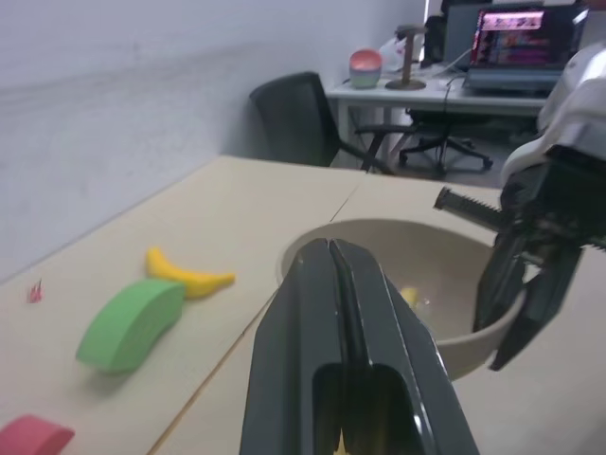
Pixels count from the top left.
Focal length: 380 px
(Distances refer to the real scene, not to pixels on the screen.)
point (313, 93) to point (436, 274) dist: 97.5 centimeters
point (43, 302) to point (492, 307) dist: 52.1 centimeters
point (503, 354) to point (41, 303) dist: 52.3 centimeters
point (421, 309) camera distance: 25.6 centimeters
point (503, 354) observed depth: 18.1 centimeters
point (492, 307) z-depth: 18.3 centimeters
